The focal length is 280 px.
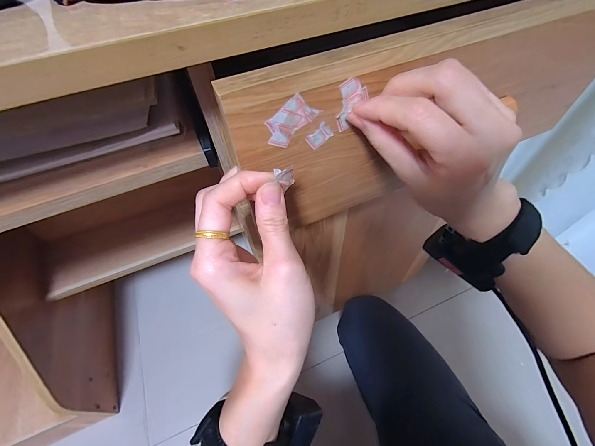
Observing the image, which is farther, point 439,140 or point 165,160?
point 165,160

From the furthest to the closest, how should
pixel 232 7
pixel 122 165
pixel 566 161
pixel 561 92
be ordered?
1. pixel 566 161
2. pixel 561 92
3. pixel 122 165
4. pixel 232 7

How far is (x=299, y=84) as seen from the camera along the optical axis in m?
0.16

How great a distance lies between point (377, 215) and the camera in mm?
397

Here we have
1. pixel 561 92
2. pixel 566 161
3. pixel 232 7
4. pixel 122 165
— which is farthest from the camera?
pixel 566 161

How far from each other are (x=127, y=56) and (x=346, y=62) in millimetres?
115

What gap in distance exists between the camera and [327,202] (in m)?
0.26

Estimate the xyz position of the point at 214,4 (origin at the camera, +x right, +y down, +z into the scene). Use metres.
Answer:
(-0.045, -0.119, 0.151)

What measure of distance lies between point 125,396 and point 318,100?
0.89 m

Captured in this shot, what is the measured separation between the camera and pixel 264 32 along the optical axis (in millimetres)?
150

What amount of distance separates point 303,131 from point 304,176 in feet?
0.14

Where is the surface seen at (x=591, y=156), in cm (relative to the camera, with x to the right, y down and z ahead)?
(43.2, -9.7, 40.7)

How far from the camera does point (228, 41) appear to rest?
14.7cm

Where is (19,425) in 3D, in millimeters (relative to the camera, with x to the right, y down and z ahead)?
(-582, 423, 579)

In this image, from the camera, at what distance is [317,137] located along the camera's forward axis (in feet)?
0.64

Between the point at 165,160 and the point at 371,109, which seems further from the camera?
the point at 165,160

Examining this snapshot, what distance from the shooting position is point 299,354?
0.558 ft

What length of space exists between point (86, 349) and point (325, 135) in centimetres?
80.7

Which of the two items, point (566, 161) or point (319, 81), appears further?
point (566, 161)

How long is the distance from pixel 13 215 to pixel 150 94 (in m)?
0.15

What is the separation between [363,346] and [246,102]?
1.707 ft

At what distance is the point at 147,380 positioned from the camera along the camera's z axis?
74.4cm

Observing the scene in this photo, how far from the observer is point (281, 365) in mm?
168
